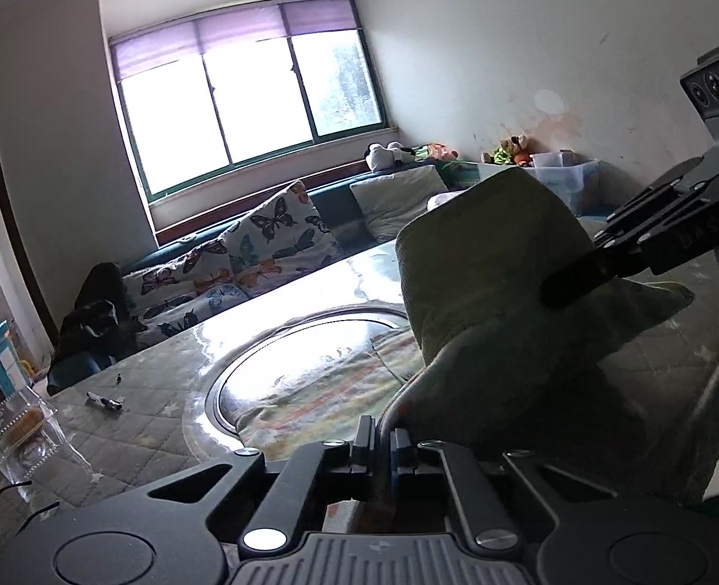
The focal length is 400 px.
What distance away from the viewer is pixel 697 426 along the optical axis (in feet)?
0.644

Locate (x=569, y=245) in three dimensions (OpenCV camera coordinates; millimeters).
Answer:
(109, -26, 188)

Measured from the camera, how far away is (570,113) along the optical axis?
176.8 centimetres

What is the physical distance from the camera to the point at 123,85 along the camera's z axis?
7.579 ft

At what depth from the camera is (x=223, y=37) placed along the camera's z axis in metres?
2.537

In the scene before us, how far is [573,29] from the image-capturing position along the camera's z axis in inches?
58.77

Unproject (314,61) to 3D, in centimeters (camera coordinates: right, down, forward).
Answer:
(-40.0, -193.6, 291.2)

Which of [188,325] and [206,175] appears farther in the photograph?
[206,175]

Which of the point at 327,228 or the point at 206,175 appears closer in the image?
the point at 327,228

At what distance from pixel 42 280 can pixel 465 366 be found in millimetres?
2438

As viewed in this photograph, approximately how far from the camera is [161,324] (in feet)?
5.658

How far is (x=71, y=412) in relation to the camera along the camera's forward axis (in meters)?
0.498

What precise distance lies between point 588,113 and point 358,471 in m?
2.194

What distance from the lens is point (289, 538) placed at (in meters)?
0.058

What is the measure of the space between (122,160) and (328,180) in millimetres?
1366

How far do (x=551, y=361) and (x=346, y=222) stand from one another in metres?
2.198

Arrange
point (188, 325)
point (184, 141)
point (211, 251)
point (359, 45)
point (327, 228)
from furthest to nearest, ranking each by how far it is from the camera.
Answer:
1. point (359, 45)
2. point (184, 141)
3. point (327, 228)
4. point (211, 251)
5. point (188, 325)

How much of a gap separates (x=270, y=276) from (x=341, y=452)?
6.406 ft

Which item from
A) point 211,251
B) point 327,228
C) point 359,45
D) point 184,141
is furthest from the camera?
point 359,45

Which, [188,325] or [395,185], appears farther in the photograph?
[395,185]

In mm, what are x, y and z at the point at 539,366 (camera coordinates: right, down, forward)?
(91, 36, 186)

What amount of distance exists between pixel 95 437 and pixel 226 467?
477 millimetres

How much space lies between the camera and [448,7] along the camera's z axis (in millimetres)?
2119
